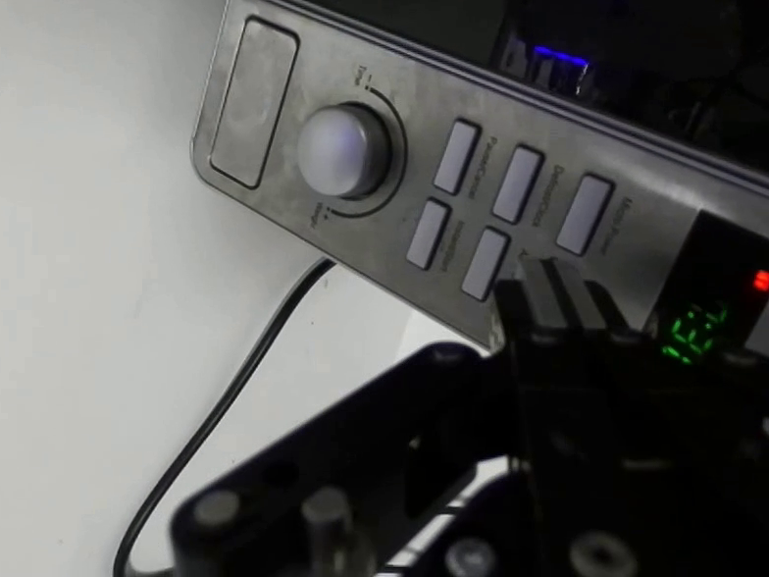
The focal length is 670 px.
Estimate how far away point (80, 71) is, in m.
0.228
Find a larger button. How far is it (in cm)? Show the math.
Location: (584, 213)
Endpoints: (568, 250), (599, 179)
Size in pixels = √((599 - 568)² + (250 - 179)²) = 77 px
Actual size ≈ 2.2 cm
Depth = focal length × actual size / size in pixels = 670 × 2.2 / 77 = 19.1 cm
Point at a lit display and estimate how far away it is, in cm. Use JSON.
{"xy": [720, 284], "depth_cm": 17.5}
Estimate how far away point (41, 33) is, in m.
0.211
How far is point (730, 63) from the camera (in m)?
0.170
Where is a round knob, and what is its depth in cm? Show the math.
Location: (340, 151)
Endpoints: (344, 104), (344, 198)
Size in pixels = 198 - 104 = 94 px
Actual size ≈ 3.0 cm
Depth = focal length × actual size / size in pixels = 670 × 3.0 / 94 = 21.4 cm
